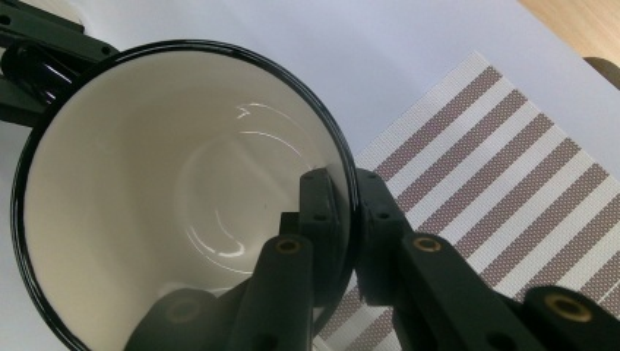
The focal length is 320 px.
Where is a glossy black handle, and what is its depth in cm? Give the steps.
Pixel: (32, 69)
Opposite edges: (22, 88), (49, 53)
Size in the image = √((49 - 22)² + (88 - 53)²) = 44 px
True size ≈ 1.2 cm
Depth = focal length × true size / size in the image = 320 × 1.2 / 44 = 8.7 cm
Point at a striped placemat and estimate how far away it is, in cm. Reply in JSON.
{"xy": [497, 186], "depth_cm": 20.2}
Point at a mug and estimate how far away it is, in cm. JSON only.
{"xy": [179, 136], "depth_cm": 11.1}
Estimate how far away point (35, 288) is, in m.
0.07
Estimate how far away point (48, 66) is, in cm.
8.5
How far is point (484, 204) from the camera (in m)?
0.20
